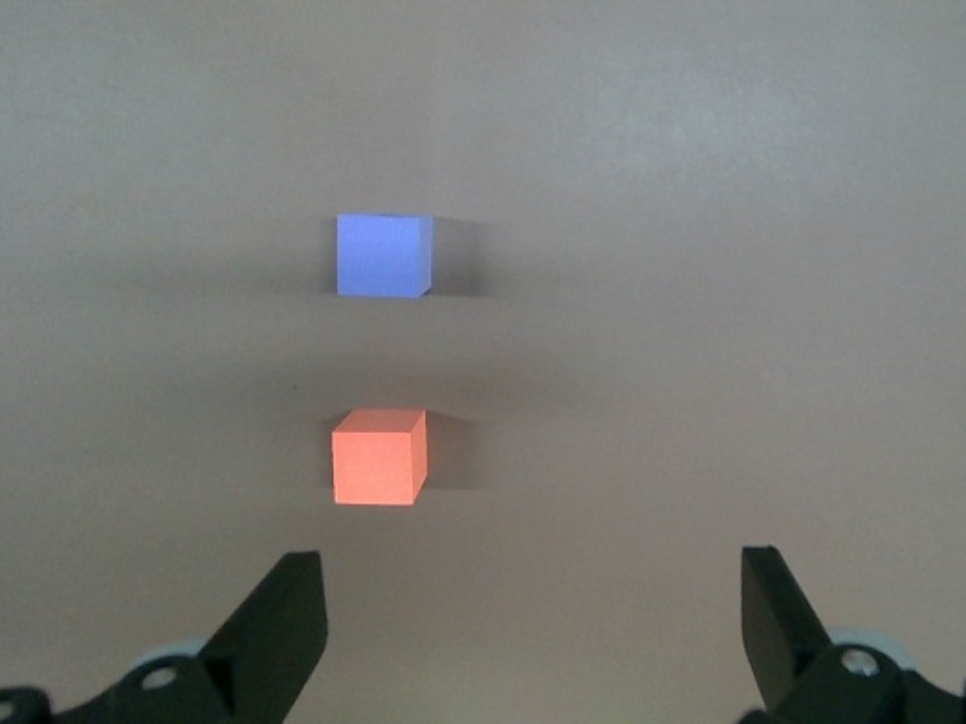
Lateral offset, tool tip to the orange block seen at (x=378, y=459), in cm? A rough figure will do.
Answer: Roughly 14 centimetres to the left for the orange block seen at (x=378, y=459).
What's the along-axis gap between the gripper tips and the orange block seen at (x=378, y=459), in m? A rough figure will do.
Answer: About 0.38 metres.
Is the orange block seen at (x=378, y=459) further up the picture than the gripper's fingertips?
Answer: Yes.
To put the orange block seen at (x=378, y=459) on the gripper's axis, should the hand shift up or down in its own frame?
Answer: For pointing at the orange block seen at (x=378, y=459), the required vertical shift in the gripper frame is down.
